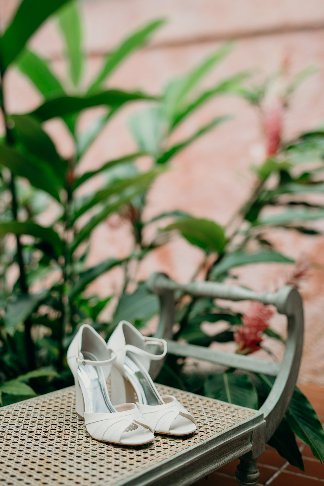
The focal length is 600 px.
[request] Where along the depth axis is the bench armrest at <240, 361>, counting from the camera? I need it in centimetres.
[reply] about 105.6 centimetres
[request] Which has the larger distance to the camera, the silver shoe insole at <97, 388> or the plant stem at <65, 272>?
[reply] the plant stem
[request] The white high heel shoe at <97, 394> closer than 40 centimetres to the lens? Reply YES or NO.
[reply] NO
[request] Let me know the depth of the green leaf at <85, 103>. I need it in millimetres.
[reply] about 1095 millimetres
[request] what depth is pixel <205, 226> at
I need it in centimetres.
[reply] about 117.7 centimetres
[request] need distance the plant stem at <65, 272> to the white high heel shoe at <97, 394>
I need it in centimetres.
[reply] about 34.6 centimetres
